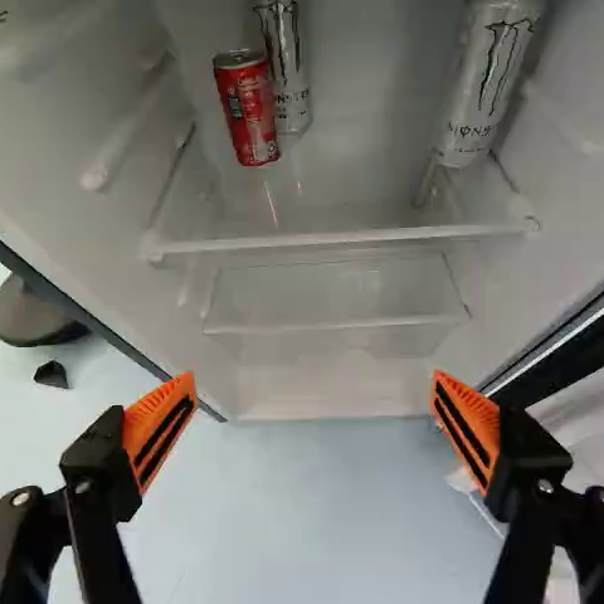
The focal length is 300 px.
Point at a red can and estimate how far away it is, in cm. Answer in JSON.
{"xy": [247, 108], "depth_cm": 31.2}
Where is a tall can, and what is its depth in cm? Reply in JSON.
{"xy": [291, 77], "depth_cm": 35.1}
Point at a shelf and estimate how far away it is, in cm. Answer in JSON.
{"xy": [336, 237], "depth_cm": 29.7}
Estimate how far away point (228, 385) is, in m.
0.565
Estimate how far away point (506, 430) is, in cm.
11.9
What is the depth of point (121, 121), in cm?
28.4
